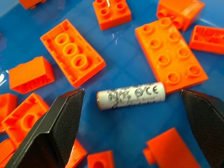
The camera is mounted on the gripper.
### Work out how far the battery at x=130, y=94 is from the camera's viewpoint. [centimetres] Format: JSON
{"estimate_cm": 9.7}

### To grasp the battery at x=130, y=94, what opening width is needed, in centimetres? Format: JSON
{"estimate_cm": 1.4}

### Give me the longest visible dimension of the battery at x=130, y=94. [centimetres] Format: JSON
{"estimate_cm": 4.8}

